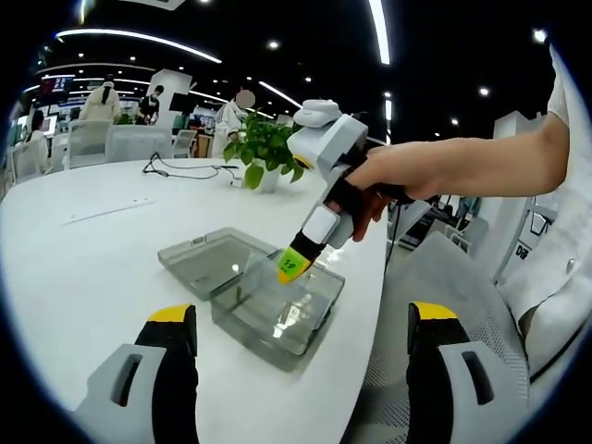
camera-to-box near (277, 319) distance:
22.9cm.
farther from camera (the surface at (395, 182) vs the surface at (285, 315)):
The surface at (285, 315).
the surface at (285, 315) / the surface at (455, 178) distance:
25.9cm.
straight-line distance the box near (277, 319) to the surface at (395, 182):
21.1cm.
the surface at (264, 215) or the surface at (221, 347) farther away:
The surface at (264, 215).
